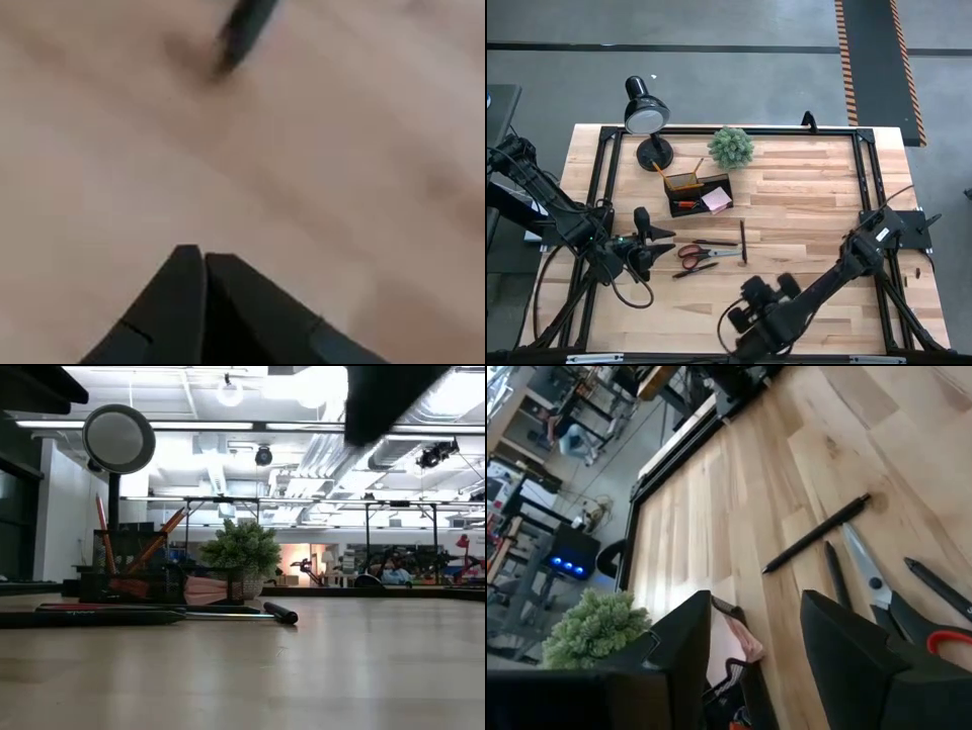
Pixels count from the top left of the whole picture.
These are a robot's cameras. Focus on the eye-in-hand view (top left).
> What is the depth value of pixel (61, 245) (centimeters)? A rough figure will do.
Approx. 21 cm
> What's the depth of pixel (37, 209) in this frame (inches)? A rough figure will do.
Approx. 8 in
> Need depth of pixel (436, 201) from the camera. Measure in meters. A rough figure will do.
Approx. 0.24 m
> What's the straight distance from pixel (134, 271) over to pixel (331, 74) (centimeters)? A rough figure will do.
Approx. 11 cm
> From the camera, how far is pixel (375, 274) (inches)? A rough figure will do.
Approx. 9 in
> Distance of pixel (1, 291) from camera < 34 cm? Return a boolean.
True
